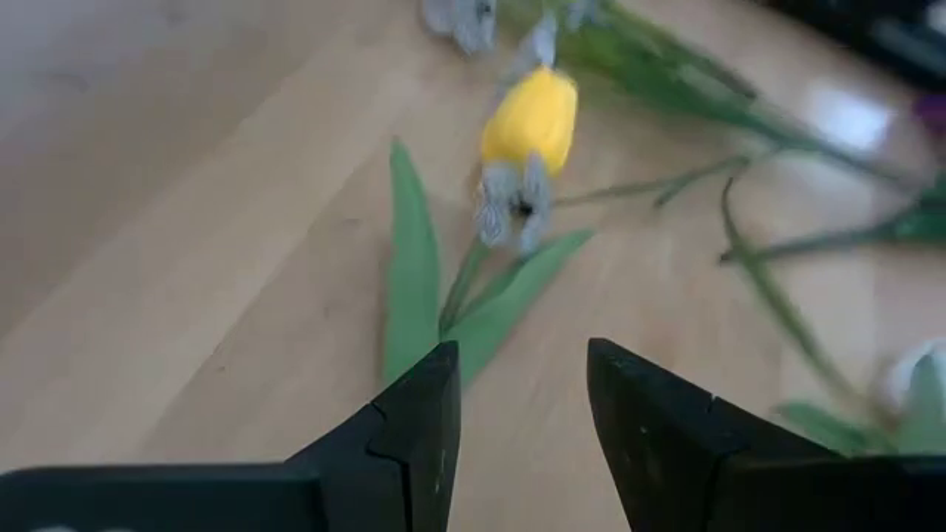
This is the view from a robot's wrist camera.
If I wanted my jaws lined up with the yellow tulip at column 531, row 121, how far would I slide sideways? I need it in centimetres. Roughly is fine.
Roughly 1 cm to the right for the yellow tulip at column 531, row 121.

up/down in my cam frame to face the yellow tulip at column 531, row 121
Head up to aim at the yellow tulip at column 531, row 121.

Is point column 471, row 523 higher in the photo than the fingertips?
No.

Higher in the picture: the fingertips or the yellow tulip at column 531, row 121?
The yellow tulip at column 531, row 121 is higher in the picture.

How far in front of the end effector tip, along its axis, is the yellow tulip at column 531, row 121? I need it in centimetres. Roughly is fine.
About 8 cm, forward only.

